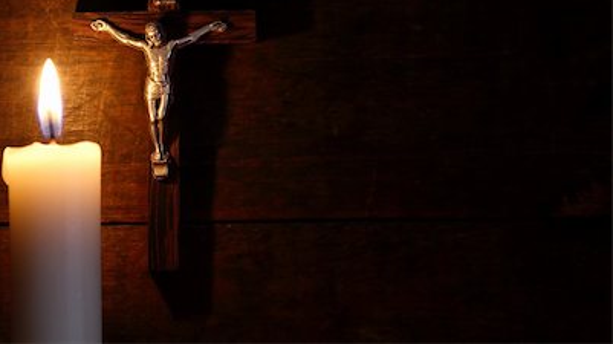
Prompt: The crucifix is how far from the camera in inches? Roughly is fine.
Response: 22

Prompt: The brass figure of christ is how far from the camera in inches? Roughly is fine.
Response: 22

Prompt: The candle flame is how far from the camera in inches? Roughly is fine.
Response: 20

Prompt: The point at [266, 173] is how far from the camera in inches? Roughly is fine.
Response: 23

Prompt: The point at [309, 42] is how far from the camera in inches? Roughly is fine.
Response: 23

